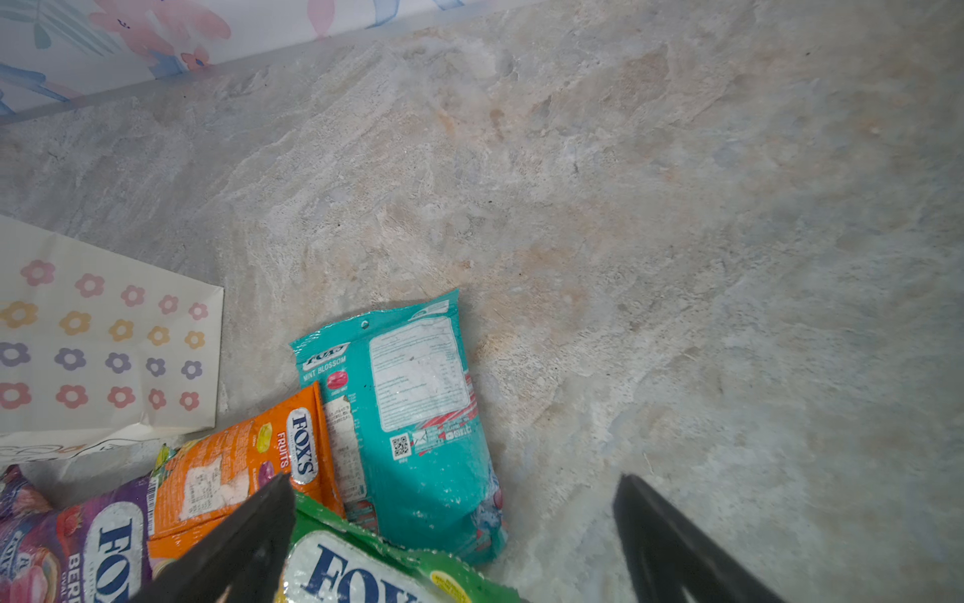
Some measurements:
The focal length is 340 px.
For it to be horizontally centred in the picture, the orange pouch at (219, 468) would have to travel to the right.
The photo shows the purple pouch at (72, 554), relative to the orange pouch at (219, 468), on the left.
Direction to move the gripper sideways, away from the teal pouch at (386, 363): right.
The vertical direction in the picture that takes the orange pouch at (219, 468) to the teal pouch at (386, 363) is up.
